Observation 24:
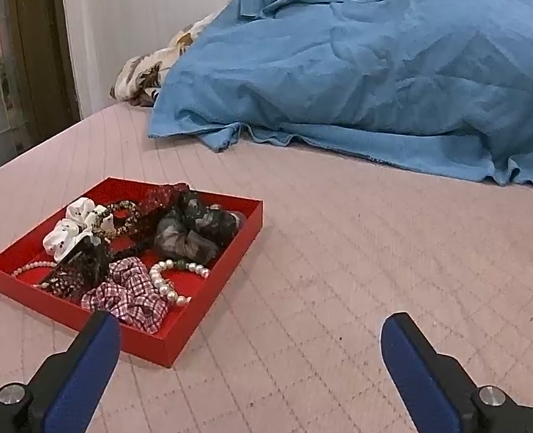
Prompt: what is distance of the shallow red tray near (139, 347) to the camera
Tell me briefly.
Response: I'd estimate 11.1 inches.

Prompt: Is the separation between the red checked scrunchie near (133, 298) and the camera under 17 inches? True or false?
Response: True

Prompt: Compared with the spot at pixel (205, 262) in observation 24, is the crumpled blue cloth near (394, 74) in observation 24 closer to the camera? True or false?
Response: False

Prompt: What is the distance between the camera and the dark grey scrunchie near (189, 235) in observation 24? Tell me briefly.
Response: 15.2 inches from the camera.

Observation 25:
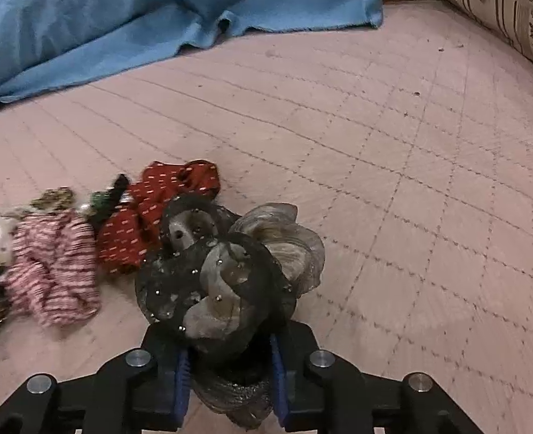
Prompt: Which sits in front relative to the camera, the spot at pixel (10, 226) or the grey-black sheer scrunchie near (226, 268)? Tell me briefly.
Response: I'd say the grey-black sheer scrunchie near (226, 268).

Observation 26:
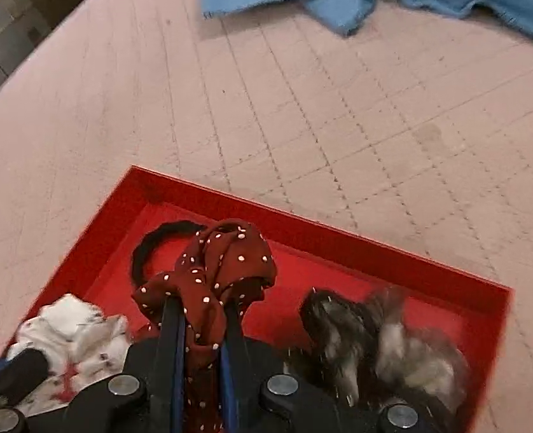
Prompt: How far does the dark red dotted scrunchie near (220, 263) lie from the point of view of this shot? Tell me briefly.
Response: 4.8 inches or so.

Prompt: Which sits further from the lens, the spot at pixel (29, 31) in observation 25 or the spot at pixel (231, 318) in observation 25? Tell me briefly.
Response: The spot at pixel (29, 31) in observation 25 is further away.

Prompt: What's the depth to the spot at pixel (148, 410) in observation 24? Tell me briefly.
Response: Somewhere near 9.7 inches.

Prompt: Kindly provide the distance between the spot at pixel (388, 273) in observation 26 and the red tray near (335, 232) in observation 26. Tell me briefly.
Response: It's about 1.5 inches.

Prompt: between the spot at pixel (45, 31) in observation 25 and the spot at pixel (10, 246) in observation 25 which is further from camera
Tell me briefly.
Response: Farther: the spot at pixel (45, 31) in observation 25

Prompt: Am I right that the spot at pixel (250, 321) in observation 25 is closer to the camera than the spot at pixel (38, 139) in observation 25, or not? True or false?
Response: True

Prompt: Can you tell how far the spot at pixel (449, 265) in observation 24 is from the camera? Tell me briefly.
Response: Roughly 15.5 inches.

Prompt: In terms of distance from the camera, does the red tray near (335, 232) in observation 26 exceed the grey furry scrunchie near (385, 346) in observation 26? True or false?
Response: True

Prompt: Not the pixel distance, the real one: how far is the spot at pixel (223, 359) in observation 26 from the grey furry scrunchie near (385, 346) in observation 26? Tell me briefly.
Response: I'd say 3.5 inches.

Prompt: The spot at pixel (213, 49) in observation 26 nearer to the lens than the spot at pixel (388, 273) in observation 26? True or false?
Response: False

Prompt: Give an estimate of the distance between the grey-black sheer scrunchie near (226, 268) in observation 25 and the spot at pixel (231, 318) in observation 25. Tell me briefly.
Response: Estimated: 0.6 inches.

